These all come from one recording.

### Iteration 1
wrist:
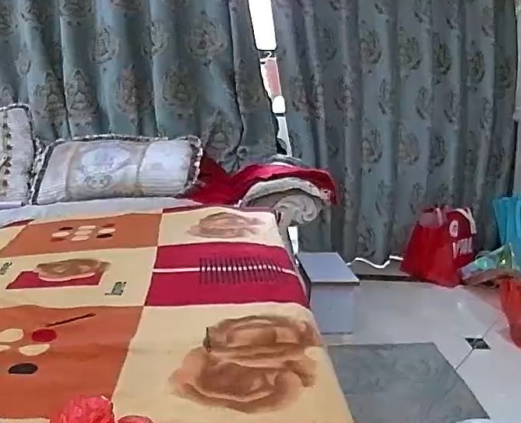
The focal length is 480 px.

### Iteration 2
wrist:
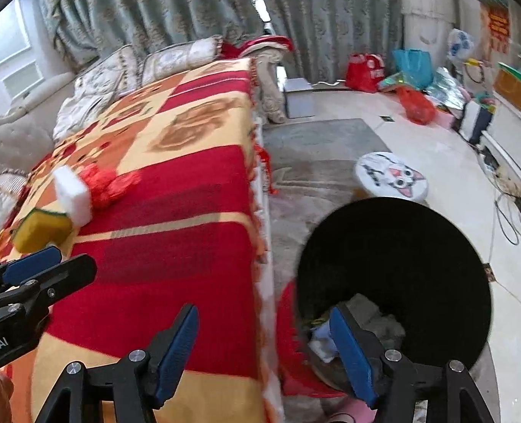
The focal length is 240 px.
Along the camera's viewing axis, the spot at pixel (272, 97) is 1.25 metres out.
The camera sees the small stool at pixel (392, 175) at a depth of 0.68 metres.
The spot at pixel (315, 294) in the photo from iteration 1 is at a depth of 1.58 metres.
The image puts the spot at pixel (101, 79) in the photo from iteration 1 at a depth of 1.94 metres.
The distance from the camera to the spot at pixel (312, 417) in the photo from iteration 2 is 0.40 metres.
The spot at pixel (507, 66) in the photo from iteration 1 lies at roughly 2.17 metres from the camera.
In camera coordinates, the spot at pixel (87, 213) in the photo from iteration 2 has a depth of 0.26 metres.
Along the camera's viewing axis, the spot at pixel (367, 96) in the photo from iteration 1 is 2.19 metres out.
